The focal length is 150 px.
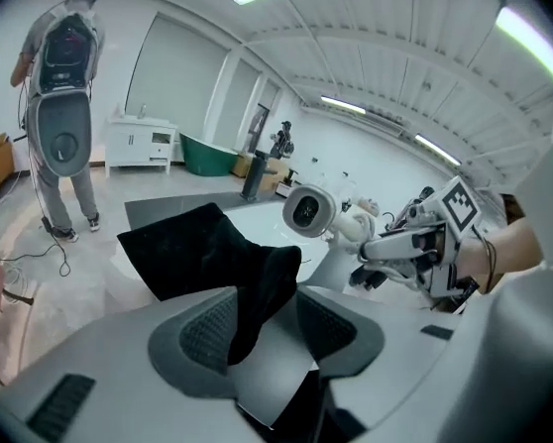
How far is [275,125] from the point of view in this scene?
3.916m

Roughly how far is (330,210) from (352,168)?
16.108 feet

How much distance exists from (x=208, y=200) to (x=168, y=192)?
1755 millimetres

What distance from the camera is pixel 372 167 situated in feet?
12.822

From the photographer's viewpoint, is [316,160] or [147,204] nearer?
[147,204]

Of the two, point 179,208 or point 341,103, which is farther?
point 341,103

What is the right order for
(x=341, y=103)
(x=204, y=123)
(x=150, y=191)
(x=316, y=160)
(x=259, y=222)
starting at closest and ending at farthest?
(x=259, y=222)
(x=150, y=191)
(x=204, y=123)
(x=341, y=103)
(x=316, y=160)

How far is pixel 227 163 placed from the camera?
2.778m

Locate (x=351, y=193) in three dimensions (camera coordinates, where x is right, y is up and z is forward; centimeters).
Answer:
(227.3, 82.3, 427.4)

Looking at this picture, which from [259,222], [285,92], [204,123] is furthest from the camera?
[285,92]

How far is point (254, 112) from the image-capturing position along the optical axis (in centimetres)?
317.4

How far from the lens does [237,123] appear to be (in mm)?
3108

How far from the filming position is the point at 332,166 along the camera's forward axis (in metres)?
4.538

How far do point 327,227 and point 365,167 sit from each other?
192.66 inches

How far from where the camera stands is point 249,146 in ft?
13.362

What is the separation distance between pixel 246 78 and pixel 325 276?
401.4 cm

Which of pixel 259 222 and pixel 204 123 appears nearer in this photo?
pixel 259 222

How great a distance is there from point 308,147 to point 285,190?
4.820 meters

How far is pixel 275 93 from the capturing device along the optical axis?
132.25 inches

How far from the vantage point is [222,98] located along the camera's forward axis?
92.93 inches

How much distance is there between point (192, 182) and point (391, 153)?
5.023 metres

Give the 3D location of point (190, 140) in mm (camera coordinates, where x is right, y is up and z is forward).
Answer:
(-1355, 1297, 1972)

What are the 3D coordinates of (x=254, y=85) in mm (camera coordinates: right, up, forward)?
(-478, 3219, 2750)
